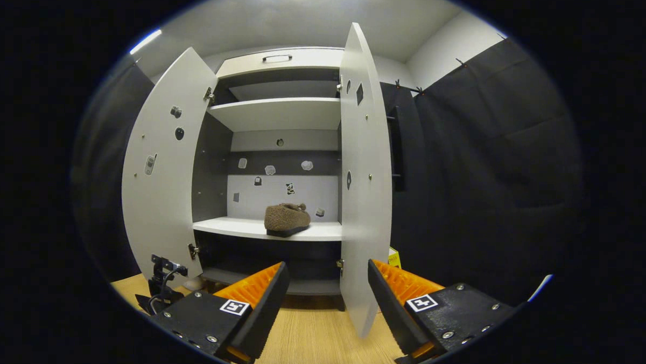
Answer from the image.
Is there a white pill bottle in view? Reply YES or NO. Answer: NO
how far the point at (443,124) from the shelf at pixel (260,231)
Don't use digits. Answer: One hundred twelve centimetres
Which of the point at (401,86) and the point at (185,194) is the camera farther from? Answer: The point at (401,86)
